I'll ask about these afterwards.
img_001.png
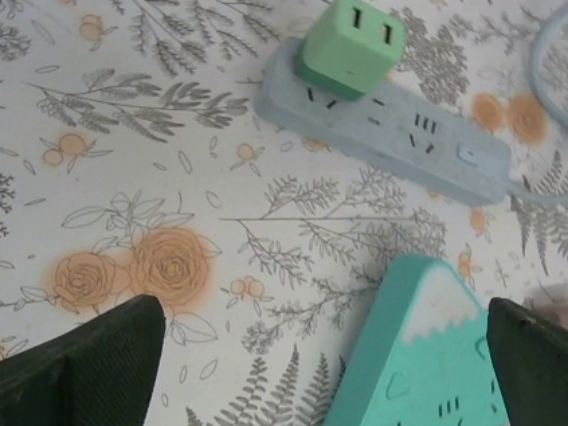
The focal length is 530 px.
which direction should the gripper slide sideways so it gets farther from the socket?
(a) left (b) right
a
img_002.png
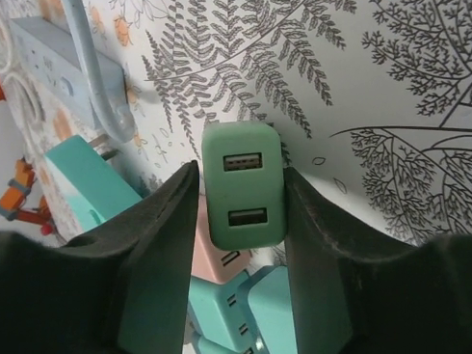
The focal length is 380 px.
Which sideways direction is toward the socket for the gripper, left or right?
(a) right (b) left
b
